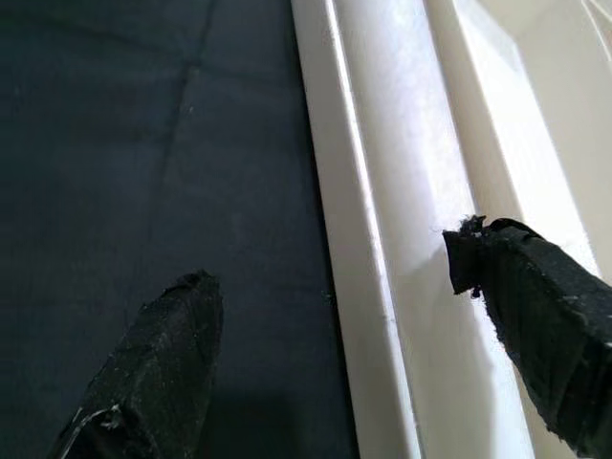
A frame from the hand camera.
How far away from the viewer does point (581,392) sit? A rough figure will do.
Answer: About 0.06 m
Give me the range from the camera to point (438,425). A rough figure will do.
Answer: About 0.10 m
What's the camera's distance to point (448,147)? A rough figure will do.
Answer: About 0.12 m
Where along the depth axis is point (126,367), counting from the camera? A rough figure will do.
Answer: About 0.06 m
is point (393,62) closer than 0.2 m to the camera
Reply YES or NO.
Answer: YES
